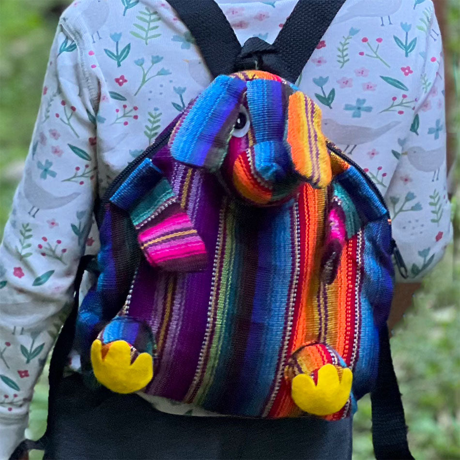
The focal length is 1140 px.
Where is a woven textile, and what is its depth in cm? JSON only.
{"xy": [245, 260], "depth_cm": 87.3}
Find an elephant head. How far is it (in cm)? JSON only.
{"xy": [255, 137], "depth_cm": 83.4}
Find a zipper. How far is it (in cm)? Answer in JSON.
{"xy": [382, 201], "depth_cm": 91.3}
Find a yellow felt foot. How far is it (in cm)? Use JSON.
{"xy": [120, 367], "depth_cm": 85.9}
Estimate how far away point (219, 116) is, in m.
0.831
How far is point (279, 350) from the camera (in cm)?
88.4
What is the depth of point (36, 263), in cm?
91.9
